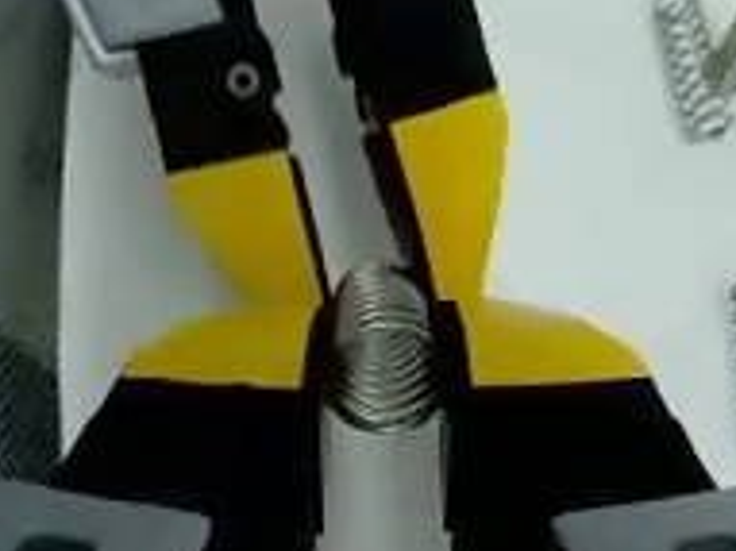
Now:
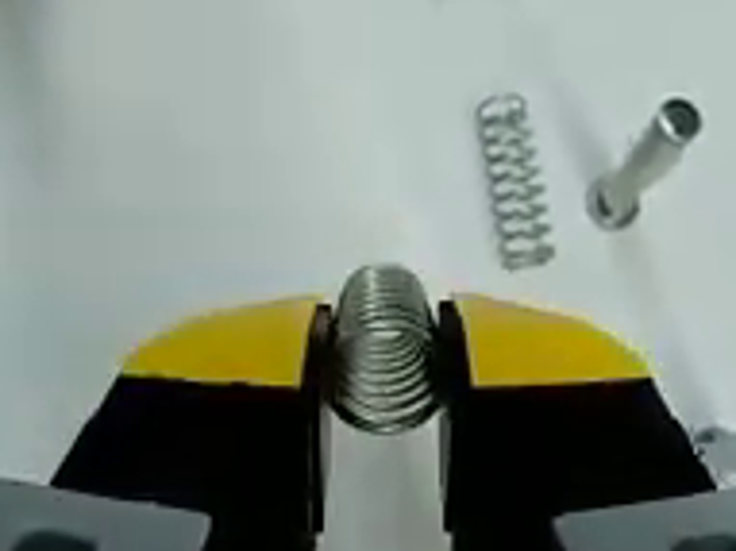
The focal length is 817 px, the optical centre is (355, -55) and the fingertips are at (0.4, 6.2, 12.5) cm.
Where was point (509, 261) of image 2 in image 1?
out of view
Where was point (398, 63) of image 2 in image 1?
[641, 217]
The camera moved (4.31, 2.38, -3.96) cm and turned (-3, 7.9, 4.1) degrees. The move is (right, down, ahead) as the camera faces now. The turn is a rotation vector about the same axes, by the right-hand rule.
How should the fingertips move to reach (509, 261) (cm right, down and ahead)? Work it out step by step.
In image 1: out of view, so can't triangulate
Estimated depth ≈ 21.7 cm
Right of the camera ≈ 4.4 cm
Down from the camera ≈ 9.0 cm
From the fingertips = (right, down, depth) - fingertips = (4.4, 9.0, 21.7) - (0.4, 6.2, 12.5) = (4.0, 2.8, 9.2) cm
Between the fingers? no
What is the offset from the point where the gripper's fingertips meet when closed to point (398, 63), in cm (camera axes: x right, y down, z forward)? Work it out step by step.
In image 1: (641, 217)
Lens distortion: too large to triangulate
Estimated depth ≈ 26.1 cm
Right of the camera = (x - centre x) × depth / focal length = (398 - 355) × 26.1 / 817 = 1.4 cm
Down from the camera = (y - centre y) × depth / focal length = (63 - (-55)) × 26.1 / 817 = 3.8 cm
From the fingertips = (right, down, depth) - fingertips = (1.4, 3.8, 26.1) - (0.4, 6.2, 12.5) = (1.0, -2.4, 13.6) cm
Between the fingers? no
